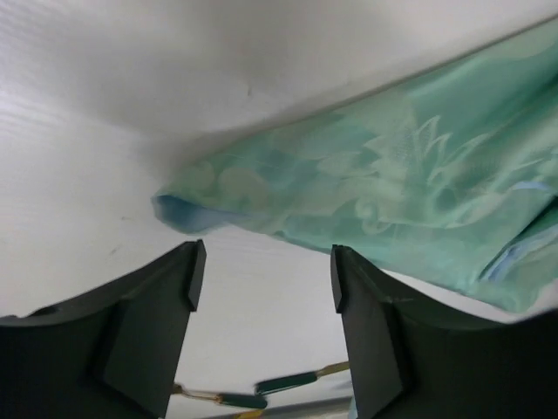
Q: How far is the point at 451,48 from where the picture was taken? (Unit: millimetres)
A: 179 mm
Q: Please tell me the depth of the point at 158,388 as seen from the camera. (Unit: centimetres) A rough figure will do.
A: 10 cm
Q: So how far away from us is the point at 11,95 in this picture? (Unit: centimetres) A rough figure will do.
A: 13 cm
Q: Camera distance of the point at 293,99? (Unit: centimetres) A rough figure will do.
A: 17 cm
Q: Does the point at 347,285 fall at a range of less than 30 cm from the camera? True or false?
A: True
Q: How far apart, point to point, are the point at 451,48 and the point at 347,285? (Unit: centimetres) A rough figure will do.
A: 14 cm
